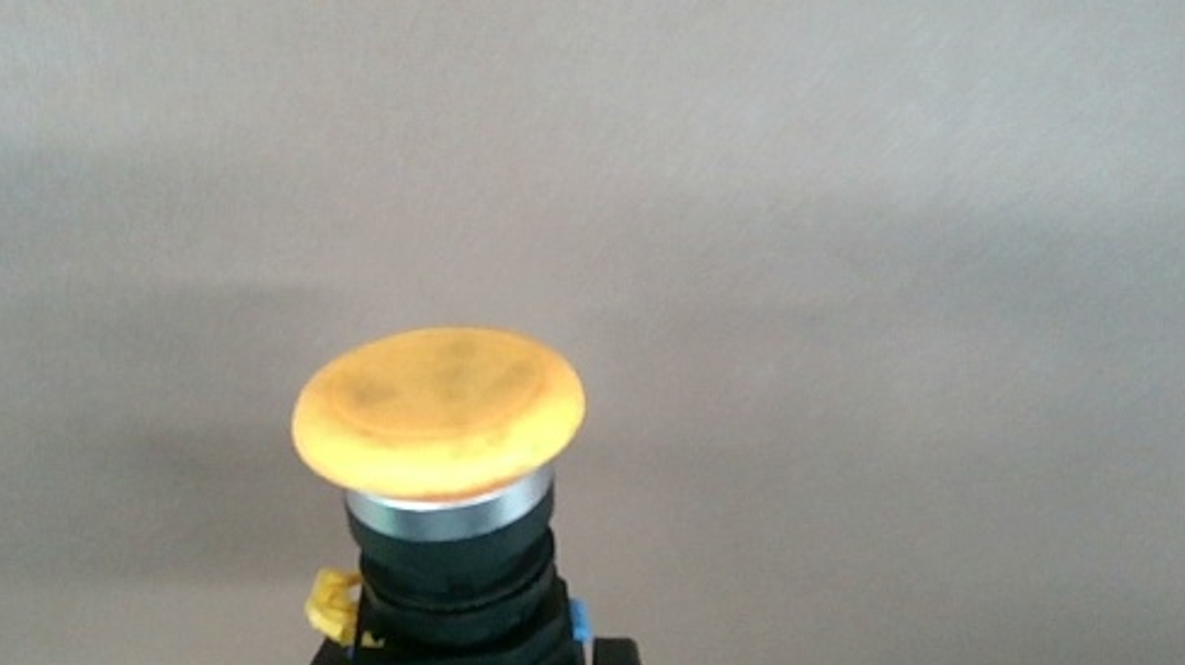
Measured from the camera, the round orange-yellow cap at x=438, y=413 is 12.1 cm away.
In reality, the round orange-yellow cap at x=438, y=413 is 3.8 cm wide.
